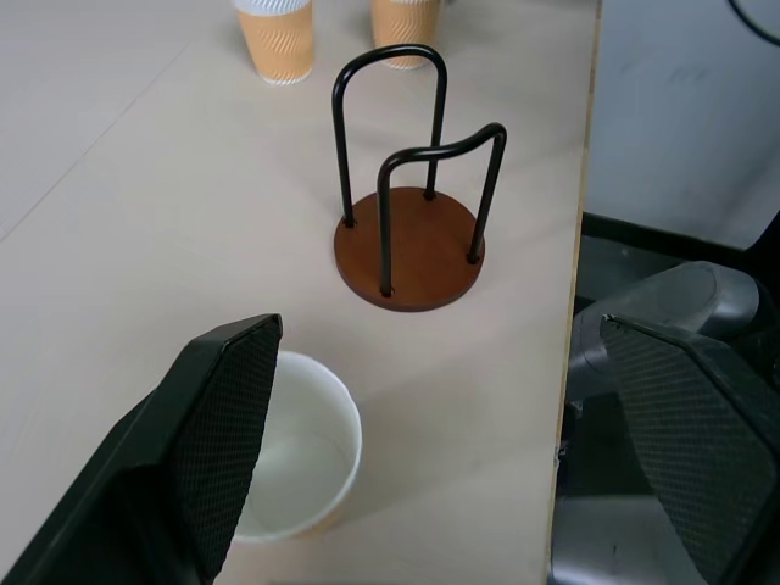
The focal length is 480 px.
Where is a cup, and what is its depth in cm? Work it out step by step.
Location: (274, 24)
Edges: (246, 42), (312, 42)
Apparent size = 312 - 246 = 66 px
Actual size ≈ 5.6 cm
Distance = focal length × actual size / apparent size = 480 × 5.6 / 66 = 40.7 cm
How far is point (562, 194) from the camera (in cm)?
37.4
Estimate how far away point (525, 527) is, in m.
0.255
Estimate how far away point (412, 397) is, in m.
0.290
